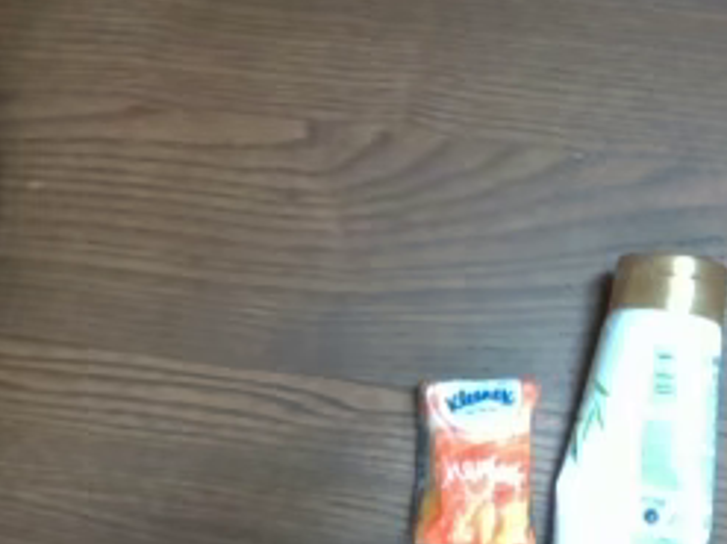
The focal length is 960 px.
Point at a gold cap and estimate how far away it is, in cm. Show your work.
Position in the image: (660, 280)
Edges: (618, 276), (725, 291)
Apparent size = √((725 - 618)² + (291 - 276)²) = 108 px
Physical size ≈ 4.6 cm
Distance = focal length × physical size / apparent size = 960 × 4.6 / 108 = 40.9 cm
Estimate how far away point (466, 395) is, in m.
0.414
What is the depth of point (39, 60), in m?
0.471
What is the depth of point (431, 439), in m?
0.415
